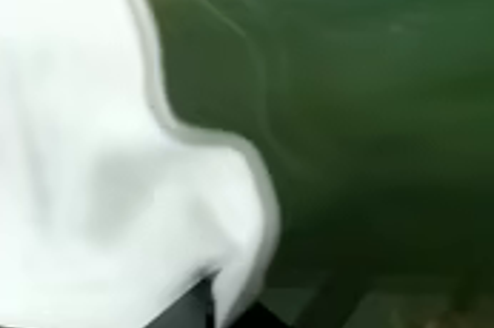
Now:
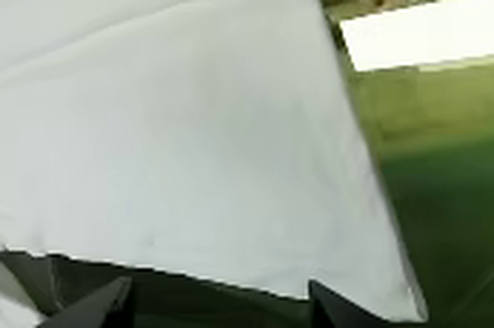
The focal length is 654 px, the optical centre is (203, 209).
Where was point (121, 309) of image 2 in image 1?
on the gripper
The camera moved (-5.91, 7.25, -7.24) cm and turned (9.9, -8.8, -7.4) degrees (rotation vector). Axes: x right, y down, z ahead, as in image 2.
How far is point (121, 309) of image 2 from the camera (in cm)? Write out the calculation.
Same point in image 1: it moves with the camera, so can't triangulate
Depth ≈ 18.3 cm
